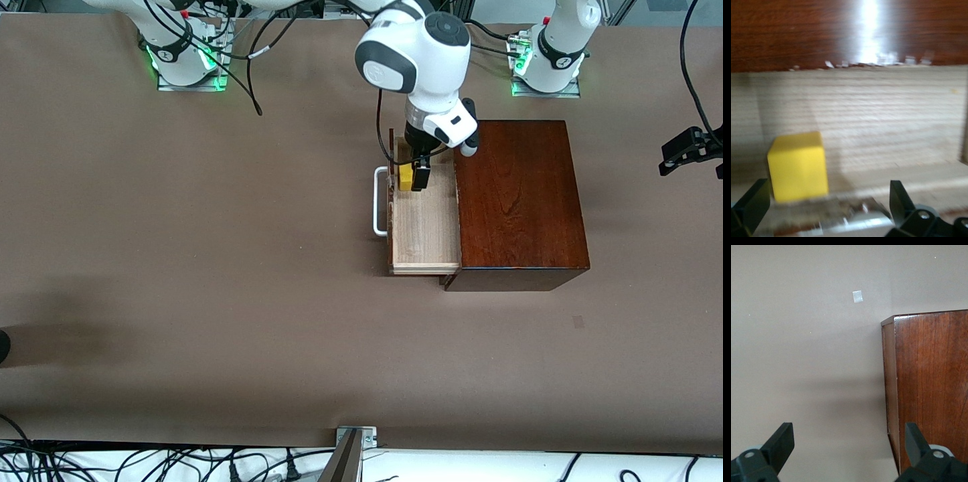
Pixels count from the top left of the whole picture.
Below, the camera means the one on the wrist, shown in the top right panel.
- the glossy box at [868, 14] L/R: right
